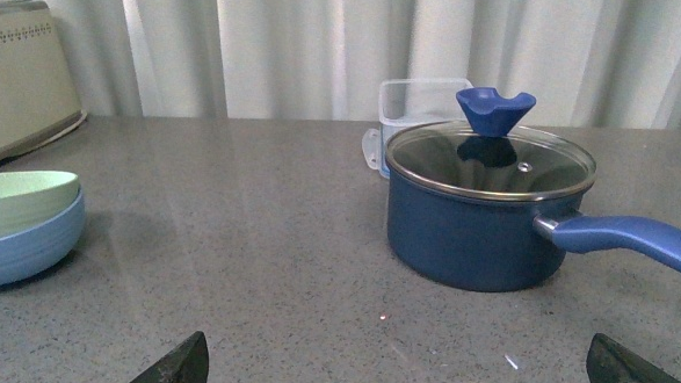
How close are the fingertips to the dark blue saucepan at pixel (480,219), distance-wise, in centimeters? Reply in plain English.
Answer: approx 25.0 centimetres
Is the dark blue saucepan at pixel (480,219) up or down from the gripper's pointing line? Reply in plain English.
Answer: Shift down.
